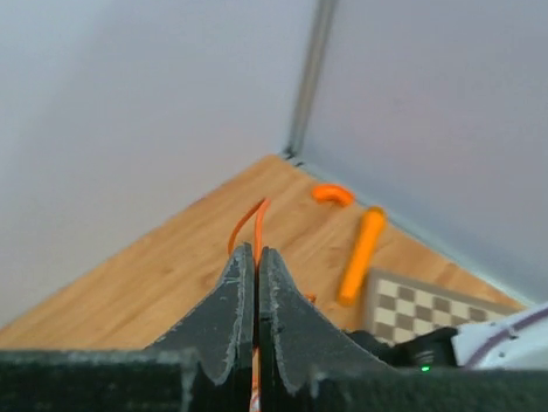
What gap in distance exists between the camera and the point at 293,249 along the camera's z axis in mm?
935

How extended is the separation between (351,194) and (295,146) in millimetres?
208

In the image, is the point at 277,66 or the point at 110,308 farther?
the point at 277,66

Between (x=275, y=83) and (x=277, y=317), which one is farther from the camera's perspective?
(x=275, y=83)

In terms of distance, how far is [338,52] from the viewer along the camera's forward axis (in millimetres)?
1012

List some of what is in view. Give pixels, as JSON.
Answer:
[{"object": "orange cable", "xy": [258, 234]}]

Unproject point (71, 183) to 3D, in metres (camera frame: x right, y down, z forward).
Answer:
(-0.280, -0.032, 0.689)

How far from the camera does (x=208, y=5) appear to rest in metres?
0.726

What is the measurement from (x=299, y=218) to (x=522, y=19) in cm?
50.9

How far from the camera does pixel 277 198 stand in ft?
3.397

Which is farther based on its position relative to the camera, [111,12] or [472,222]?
[472,222]

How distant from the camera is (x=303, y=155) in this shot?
3.941 feet

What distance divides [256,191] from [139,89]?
39.4cm

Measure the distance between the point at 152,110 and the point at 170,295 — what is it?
11.66 inches

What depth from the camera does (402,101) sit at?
3.210 ft

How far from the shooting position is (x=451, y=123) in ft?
3.081

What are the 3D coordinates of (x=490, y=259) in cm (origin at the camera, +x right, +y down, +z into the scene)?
(43.2, 10.6, 102.2)

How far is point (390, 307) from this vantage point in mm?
856
